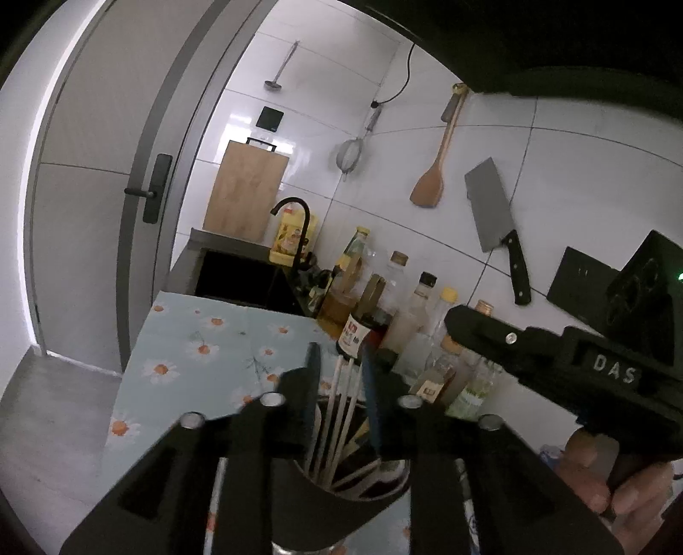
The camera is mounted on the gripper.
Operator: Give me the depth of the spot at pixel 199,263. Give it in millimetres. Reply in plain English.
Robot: The spot at pixel 199,263 is at a depth of 753 millimetres.
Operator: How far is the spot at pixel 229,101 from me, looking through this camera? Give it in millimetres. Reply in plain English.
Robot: The distance between the lens and the spot at pixel 229,101 is 760 millimetres.
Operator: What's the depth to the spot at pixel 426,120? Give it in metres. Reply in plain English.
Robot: Along the camera's viewing axis, the spot at pixel 426,120 is 0.638 metres out.
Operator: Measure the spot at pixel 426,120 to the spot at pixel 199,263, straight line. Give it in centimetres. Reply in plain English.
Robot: The straight-line distance between the spot at pixel 426,120 and the spot at pixel 199,263 is 82.2 centimetres.
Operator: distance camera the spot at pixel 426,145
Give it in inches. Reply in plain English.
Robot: In this image, the depth of the spot at pixel 426,145 is roughly 24.5 inches.
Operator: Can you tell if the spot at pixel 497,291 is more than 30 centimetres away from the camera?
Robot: yep
